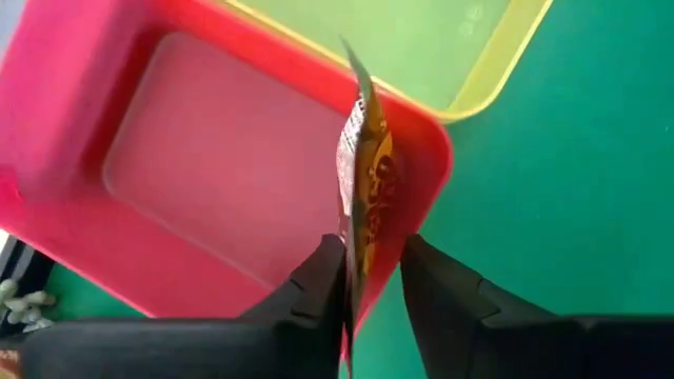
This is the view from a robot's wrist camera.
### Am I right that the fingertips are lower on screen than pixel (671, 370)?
No.

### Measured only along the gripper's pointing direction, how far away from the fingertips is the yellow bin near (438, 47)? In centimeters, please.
That'd be 10.2 centimetres.

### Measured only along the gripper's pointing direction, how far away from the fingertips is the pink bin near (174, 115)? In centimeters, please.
That'd be 10.6 centimetres.

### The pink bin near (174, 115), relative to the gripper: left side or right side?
Left, that's it.

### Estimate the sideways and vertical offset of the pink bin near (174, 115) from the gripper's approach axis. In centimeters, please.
Move the gripper 10.8 centimetres left and 3.0 centimetres up.

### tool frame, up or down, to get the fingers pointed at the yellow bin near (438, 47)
You'd move up.

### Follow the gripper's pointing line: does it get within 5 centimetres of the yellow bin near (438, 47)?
No

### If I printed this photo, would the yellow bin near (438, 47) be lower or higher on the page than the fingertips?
The yellow bin near (438, 47) is higher in the photo.

